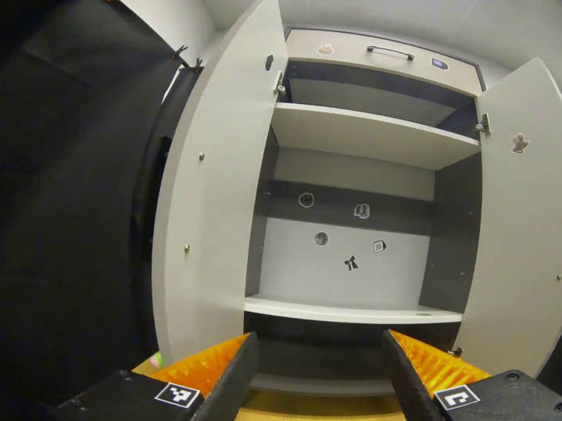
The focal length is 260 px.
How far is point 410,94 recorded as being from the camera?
1.663ft

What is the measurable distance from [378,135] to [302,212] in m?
0.321

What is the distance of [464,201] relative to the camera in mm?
479

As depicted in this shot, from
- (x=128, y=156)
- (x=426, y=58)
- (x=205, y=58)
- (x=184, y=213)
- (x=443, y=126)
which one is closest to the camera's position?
(x=184, y=213)

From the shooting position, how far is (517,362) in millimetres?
179

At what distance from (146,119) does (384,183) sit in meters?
0.912

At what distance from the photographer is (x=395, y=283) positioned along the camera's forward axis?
2.198 feet

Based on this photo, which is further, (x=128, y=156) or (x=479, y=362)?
(x=128, y=156)

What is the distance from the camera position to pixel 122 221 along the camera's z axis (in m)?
0.769

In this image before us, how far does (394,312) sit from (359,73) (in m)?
0.628

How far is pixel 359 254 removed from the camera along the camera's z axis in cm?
68.5

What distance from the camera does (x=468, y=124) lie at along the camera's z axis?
448 millimetres

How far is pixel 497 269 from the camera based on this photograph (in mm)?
311

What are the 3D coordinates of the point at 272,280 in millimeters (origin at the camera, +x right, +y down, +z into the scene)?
(-30, 229, 707)

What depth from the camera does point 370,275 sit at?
67.9 cm

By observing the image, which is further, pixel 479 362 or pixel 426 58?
pixel 426 58

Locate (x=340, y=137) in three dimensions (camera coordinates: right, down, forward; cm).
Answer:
(13.2, -19.8, 55.2)

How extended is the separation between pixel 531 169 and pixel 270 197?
0.630 meters

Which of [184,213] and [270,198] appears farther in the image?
[270,198]

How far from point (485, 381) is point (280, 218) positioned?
66.6cm

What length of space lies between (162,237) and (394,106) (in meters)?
0.674

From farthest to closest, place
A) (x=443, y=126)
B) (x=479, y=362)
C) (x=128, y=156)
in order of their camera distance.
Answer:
1. (x=128, y=156)
2. (x=443, y=126)
3. (x=479, y=362)

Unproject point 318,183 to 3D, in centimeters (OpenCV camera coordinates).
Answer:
(10.4, -8.6, 69.9)
